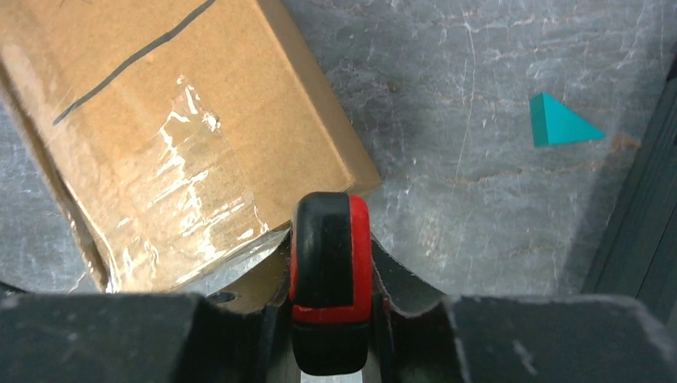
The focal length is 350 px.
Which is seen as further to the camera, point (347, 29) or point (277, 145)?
point (347, 29)

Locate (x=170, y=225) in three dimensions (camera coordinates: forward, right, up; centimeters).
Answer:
(13.7, -6.7, -1.4)

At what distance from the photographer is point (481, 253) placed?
263 mm

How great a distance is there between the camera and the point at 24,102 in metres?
0.144

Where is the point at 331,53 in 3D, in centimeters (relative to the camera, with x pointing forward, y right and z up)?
(27.8, -0.6, 11.0)

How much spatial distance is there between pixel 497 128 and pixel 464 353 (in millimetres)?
257

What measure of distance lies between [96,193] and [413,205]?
0.204 meters

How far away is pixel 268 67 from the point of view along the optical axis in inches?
4.82

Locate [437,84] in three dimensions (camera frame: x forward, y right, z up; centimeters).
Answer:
(26.4, 7.5, 8.1)

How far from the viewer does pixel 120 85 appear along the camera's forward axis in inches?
5.39

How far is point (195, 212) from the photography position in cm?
13.5

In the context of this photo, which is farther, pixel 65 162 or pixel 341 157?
pixel 65 162

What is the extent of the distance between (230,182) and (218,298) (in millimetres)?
65

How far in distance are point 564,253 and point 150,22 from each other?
287mm

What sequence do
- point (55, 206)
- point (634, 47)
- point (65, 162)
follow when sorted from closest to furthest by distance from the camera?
1. point (65, 162)
2. point (634, 47)
3. point (55, 206)

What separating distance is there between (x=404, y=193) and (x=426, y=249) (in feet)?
0.152

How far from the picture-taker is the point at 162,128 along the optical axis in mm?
135

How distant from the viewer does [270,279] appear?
0.289 feet

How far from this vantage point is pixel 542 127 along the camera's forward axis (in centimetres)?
23.6

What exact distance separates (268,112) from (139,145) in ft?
0.185

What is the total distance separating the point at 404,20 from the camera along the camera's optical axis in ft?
0.875

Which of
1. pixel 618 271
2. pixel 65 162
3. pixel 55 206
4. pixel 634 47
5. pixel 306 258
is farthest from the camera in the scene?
pixel 55 206
